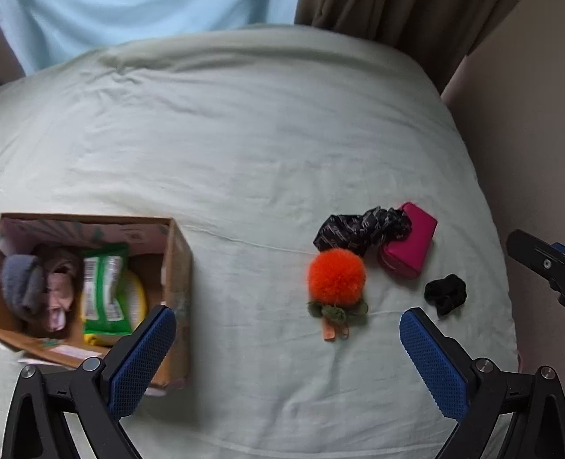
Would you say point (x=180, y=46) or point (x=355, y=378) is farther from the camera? point (x=180, y=46)
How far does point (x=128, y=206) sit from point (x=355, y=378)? about 40.2 centimetres
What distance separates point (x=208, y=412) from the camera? about 26.1 centimetres
